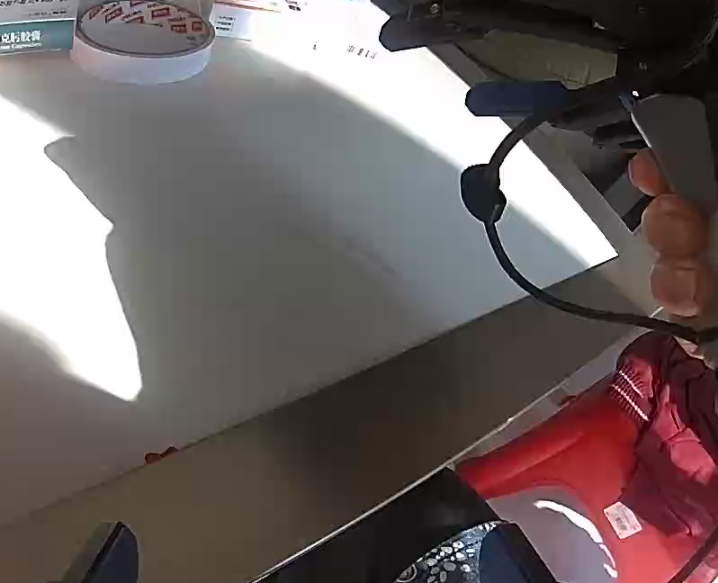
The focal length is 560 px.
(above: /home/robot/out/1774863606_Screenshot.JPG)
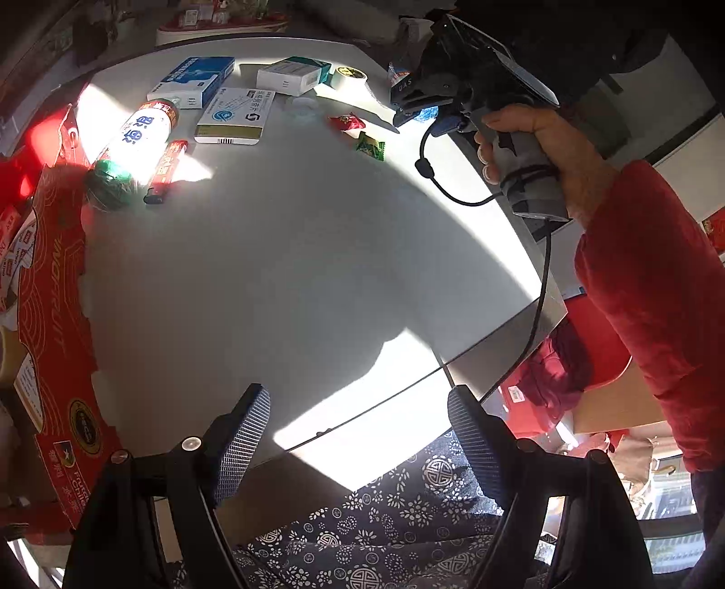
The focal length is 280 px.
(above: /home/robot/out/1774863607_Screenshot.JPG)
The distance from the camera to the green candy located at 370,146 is 27.9 cm.
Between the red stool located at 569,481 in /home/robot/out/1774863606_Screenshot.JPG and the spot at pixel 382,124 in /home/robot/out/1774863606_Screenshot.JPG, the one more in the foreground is the spot at pixel 382,124 in /home/robot/out/1774863606_Screenshot.JPG.
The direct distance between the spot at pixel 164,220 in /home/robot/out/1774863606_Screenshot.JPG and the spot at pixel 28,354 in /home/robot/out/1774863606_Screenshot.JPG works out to 8.4 cm.
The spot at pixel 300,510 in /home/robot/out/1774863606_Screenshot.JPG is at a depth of 17.4 cm.
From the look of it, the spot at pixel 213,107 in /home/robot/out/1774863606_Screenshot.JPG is 28.8 cm from the camera.
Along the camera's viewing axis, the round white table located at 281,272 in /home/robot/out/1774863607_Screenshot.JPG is 19.9 cm out.
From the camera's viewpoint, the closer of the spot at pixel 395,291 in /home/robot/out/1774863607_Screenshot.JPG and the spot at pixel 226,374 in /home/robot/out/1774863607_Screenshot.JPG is the spot at pixel 226,374 in /home/robot/out/1774863607_Screenshot.JPG.
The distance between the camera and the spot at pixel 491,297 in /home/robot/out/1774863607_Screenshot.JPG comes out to 27.8 cm.
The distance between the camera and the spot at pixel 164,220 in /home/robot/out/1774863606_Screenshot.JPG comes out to 22.7 cm.
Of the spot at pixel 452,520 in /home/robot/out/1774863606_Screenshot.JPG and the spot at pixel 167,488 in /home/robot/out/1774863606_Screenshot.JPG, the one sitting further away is the spot at pixel 452,520 in /home/robot/out/1774863606_Screenshot.JPG.
